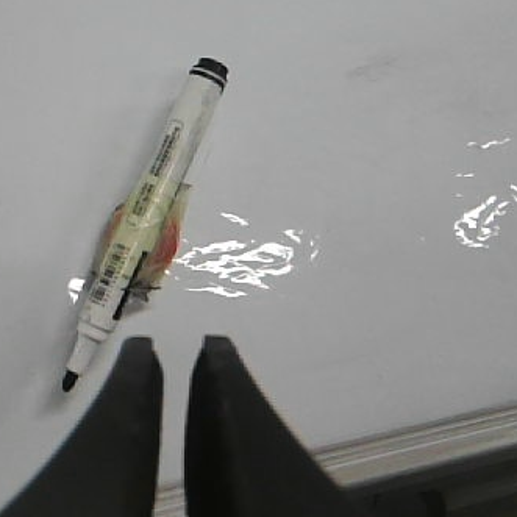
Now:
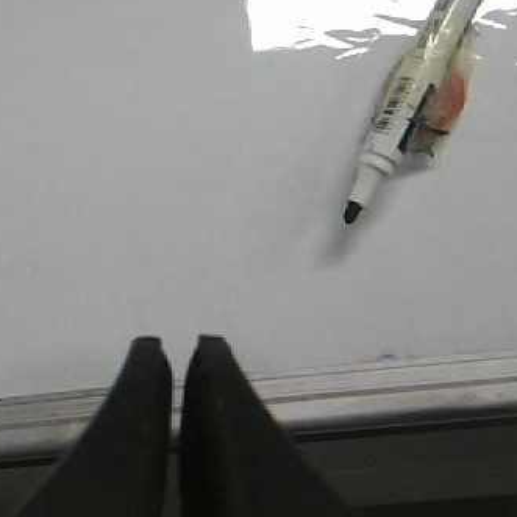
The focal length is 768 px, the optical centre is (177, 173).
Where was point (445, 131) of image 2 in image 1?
[158, 287]
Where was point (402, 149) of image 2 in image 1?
[117, 317]
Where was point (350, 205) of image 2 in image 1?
[68, 374]
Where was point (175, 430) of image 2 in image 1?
on the gripper
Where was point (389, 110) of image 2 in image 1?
[106, 279]
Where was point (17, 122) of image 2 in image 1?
out of view
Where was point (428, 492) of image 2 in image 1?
out of view
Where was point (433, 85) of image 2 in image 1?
[146, 251]
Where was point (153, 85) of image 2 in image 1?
out of view
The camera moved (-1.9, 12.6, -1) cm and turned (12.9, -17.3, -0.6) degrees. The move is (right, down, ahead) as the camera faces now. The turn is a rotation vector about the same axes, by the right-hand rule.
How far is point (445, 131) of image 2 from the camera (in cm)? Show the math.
In image 1: (158, 287)
Lens distortion: small
Without the rotation = (158, 287) rotated by (-12.9, 17.3, 0.6) degrees = (401, 484)
Shift in y = 484 - 131 = 353 px
Pixels from centre = 484 - 173 = 311 px
Depth = (focal length * move down - pixels from centre * move ahead) / shift = (768 * 12.6 - 311 * (-1)) / 353 = (9676.8 - (-311)) / 353 = 9987.8 / 353 = 28.3 cm
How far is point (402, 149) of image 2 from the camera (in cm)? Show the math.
In image 1: (117, 317)
Lens distortion: small
Without the rotation = (117, 317) rotated by (-12.9, 17.3, 0.6) degrees = (355, 515)
Shift in y = 515 - 149 = 366 px
Pixels from centre = 515 - 173 = 342 px
Depth = (focal length * move down - pixels from centre * move ahead) / shift = (768 * 12.6 - 342 * (-1)) / 366 = (9676.8 - (-342)) / 366 = 10018.8 / 366 = 27.4 cm
